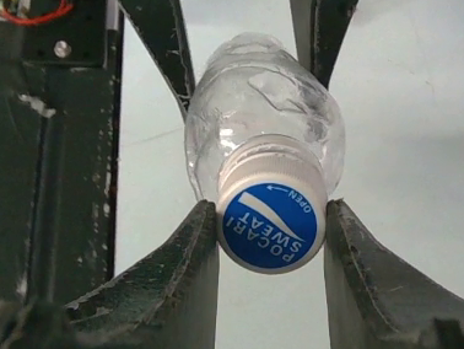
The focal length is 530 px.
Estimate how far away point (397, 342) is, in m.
0.058
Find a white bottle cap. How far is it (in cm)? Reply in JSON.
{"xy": [271, 204], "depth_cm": 13.3}
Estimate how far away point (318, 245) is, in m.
0.136
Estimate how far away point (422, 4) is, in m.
0.583
